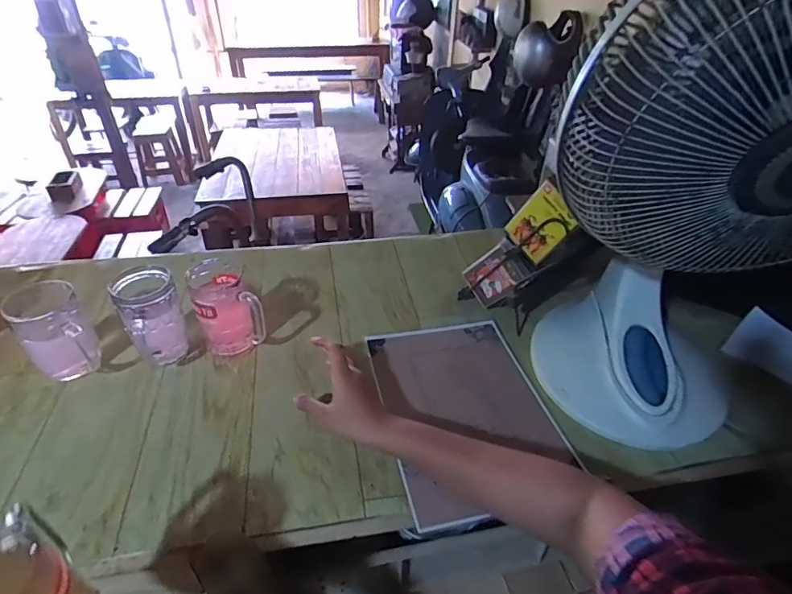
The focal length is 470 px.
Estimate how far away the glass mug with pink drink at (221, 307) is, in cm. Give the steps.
Opposite edges: (208, 259), (245, 352)
Actual size ≈ 13.8 cm
Apparent size = √((245 − 208)² + (352 − 259)²) = 100 px
Distance from the camera = focal length × actual size / apparent size = 470 × 13.8 / 100 = 64.9 cm
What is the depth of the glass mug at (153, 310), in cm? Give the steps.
Opposite edges: (133, 269), (174, 363)
Actual size ≈ 13.7 cm
Apparent size = √((174 − 133)² + (363 − 269)²) = 103 px
Distance from the camera = focal length × actual size / apparent size = 470 × 13.7 / 103 = 62.5 cm
